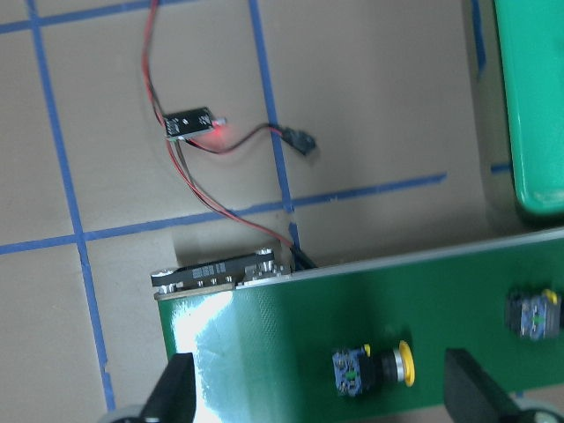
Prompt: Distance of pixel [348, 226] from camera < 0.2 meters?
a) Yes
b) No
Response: b)

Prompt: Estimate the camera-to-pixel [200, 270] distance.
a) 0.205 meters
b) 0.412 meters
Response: b)

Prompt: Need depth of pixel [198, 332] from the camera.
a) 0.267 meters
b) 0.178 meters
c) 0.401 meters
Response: c)

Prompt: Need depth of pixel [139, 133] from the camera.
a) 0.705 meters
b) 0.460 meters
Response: b)

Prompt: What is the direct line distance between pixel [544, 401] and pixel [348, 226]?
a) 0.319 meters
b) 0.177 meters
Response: a)

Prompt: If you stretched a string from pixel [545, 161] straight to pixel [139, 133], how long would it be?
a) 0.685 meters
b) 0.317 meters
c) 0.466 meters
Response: c)

